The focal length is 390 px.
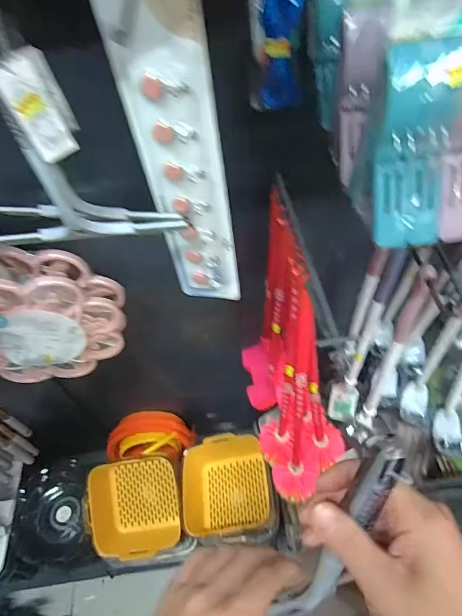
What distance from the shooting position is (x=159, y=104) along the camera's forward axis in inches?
14.94

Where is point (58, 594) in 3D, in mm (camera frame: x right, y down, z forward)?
(-582, 972, 1285)

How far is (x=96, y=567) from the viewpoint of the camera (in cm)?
120.2

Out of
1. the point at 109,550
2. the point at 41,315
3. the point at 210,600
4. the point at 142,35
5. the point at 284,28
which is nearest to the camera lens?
the point at 210,600

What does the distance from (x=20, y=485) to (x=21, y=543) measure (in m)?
0.16

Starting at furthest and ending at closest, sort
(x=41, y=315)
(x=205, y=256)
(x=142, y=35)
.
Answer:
1. (x=41, y=315)
2. (x=205, y=256)
3. (x=142, y=35)

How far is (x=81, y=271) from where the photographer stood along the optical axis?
0.68 metres

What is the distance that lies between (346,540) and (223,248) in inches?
14.76

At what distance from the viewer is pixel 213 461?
1052 millimetres

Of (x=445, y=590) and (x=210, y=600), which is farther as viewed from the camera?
(x=210, y=600)

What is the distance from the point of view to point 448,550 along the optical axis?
23.0cm

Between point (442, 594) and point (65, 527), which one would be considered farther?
point (65, 527)

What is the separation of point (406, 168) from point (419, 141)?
21 mm

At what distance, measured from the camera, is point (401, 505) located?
0.799 feet

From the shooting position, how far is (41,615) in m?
1.24

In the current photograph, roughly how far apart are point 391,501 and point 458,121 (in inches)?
10.81

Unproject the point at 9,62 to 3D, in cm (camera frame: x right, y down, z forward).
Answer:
(-17.4, -19.2, 31.7)

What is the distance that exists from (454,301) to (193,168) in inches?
18.04

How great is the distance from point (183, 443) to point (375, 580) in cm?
107.7

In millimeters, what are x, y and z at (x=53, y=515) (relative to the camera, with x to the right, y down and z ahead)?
(-508, 597, 1099)

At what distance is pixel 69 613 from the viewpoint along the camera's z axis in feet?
4.17

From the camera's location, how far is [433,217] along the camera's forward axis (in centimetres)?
32.7
